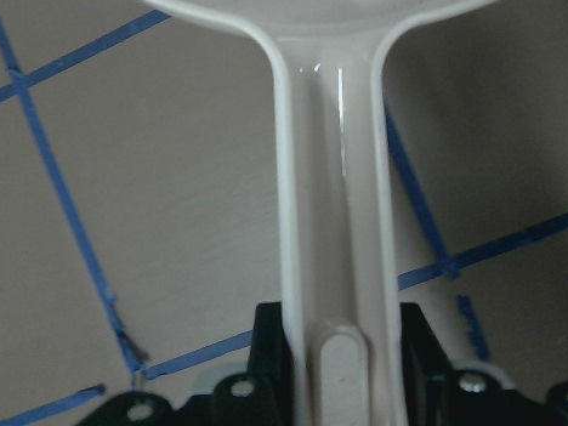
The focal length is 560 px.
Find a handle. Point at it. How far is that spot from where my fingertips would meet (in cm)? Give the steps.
Where the fingertips would meet: pixel (338, 338), depth ~ 16.0 cm
Handle: pixel (338, 274), depth ~ 15.0 cm
Forward = object depth - fingertip depth = 15.0 - 16.0 = -1.0 cm
Right of the fingertips ~ -0.1 cm
Down from the fingertips ~ -2.1 cm
Straight-line distance = sqrt(forward**2 + right**2 + down**2) = sqrt((-1.0)**2 + (-0.1)**2 + (-2.1)**2) = 2.3 cm
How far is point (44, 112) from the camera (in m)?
0.421
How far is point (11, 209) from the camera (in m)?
0.431
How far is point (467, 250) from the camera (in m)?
0.379
